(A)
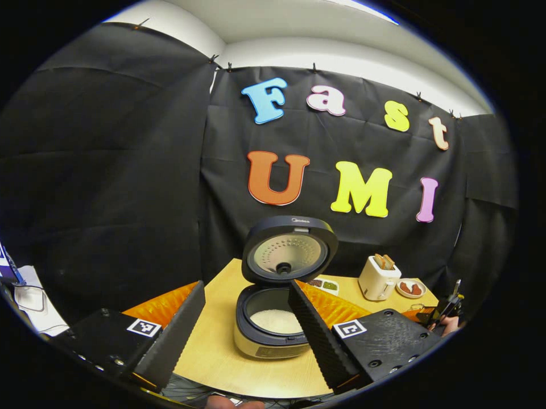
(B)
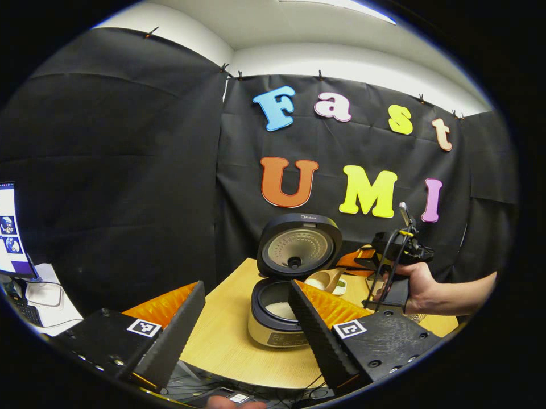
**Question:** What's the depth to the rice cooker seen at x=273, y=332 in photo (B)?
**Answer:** 30.5 cm.

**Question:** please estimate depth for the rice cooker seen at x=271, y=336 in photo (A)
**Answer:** 27.7 cm.

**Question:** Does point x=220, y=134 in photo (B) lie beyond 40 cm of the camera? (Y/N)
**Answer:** Y.

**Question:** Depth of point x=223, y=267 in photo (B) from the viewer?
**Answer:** 105.2 cm.

